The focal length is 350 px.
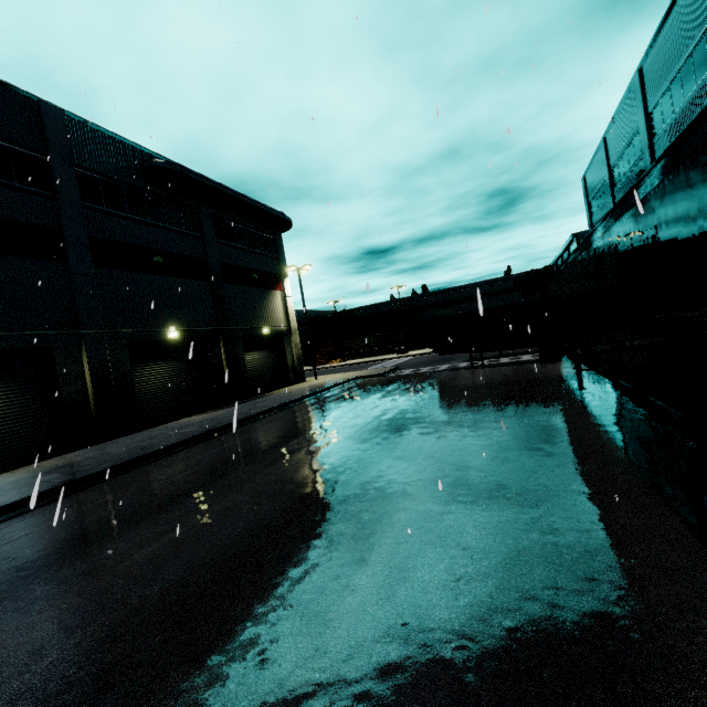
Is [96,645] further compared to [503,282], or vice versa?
[503,282]

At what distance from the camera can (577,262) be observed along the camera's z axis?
8234mm

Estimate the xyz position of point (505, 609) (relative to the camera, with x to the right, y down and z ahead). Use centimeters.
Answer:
(143, 241, 333)

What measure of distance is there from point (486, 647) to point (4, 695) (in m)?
4.42

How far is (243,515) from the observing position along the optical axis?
6.34m

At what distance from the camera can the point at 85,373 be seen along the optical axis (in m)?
15.3

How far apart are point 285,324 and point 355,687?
27746mm

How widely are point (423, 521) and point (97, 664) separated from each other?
3.94m

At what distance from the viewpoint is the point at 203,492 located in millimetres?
7883

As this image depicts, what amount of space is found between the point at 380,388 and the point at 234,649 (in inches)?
681

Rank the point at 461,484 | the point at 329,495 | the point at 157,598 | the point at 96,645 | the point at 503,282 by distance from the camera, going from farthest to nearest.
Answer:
the point at 503,282 → the point at 329,495 → the point at 461,484 → the point at 157,598 → the point at 96,645

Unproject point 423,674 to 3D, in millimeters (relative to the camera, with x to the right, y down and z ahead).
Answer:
(561, 2566, 2826)

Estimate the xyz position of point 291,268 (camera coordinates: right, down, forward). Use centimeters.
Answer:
(-531, -719, 3006)

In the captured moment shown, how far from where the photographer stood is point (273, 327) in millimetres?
27922

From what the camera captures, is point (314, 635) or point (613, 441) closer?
point (314, 635)

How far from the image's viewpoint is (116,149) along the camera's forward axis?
59.3 feet

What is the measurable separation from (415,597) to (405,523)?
150cm

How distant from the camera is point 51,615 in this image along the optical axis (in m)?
4.35

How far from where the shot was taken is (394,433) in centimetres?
1016

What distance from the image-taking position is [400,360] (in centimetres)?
4250

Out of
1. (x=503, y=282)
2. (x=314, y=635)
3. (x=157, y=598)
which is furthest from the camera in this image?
(x=503, y=282)

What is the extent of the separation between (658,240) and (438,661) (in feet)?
15.5

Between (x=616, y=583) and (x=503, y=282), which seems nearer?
(x=616, y=583)
